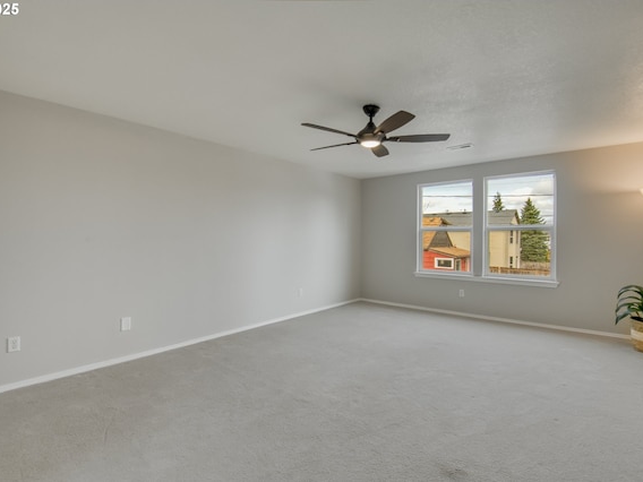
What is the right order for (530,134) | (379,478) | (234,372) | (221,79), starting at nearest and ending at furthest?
(379,478), (221,79), (234,372), (530,134)

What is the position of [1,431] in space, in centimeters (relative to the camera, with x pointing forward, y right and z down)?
(222, -202, 121)

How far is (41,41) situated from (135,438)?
8.17ft

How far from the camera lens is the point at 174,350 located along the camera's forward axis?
382 centimetres

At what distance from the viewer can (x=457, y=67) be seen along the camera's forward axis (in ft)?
7.68

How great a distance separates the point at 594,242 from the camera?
4.32 metres

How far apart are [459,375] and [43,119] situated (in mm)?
4302

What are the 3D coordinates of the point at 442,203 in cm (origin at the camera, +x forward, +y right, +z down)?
(581, 206, -65)

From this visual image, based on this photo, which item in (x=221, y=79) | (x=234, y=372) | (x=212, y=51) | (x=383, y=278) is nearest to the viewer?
(x=212, y=51)

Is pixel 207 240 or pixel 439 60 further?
pixel 207 240

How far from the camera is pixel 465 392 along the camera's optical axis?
2.74 metres

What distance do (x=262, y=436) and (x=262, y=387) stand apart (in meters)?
0.70

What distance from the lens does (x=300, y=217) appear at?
5466 mm

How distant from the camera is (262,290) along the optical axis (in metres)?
4.87

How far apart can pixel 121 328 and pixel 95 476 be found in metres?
1.94

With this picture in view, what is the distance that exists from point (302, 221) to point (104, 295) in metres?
2.92

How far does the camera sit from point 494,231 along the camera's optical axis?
17.2 feet

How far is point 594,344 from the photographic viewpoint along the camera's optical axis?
3885mm

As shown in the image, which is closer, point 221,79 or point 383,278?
point 221,79

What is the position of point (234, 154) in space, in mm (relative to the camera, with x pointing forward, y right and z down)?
(4524, -1132, -1135)

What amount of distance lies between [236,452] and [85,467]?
0.78 m

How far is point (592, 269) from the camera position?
4344 millimetres

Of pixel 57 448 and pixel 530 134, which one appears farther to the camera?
pixel 530 134
